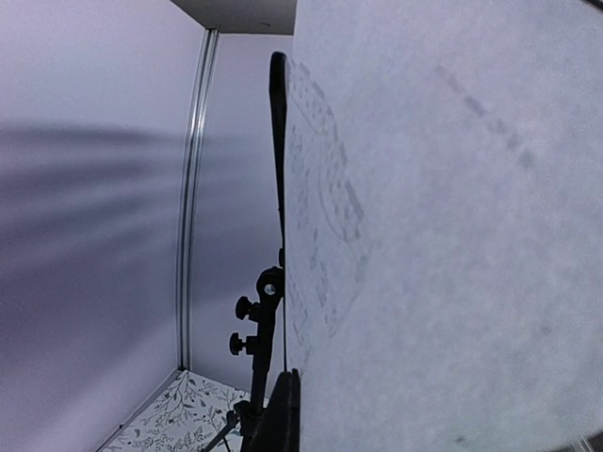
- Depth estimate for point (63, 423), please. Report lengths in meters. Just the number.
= 0.403
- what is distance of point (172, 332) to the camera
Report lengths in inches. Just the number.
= 31.9
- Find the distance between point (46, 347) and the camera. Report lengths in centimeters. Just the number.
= 38.4
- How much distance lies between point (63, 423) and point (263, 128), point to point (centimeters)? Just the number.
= 75.9
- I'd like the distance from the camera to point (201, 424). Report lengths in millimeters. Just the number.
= 651
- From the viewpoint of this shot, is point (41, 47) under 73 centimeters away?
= Yes
